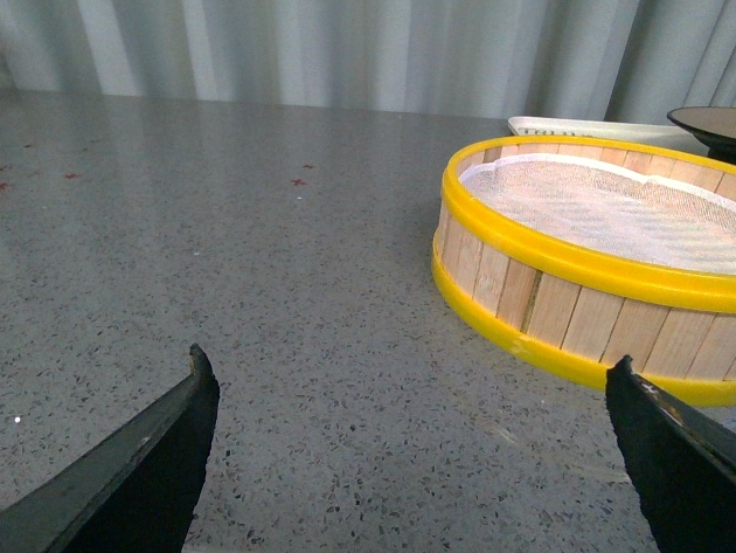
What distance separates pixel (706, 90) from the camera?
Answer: The depth is 26.3 inches.
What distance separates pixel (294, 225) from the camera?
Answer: The depth is 14.1 inches.
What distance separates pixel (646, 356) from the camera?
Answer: The depth is 7.9 inches.
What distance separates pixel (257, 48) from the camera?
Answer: The depth is 27.9 inches.
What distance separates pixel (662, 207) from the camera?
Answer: The depth is 13.6 inches.
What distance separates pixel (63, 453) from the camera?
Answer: The depth is 6.9 inches.
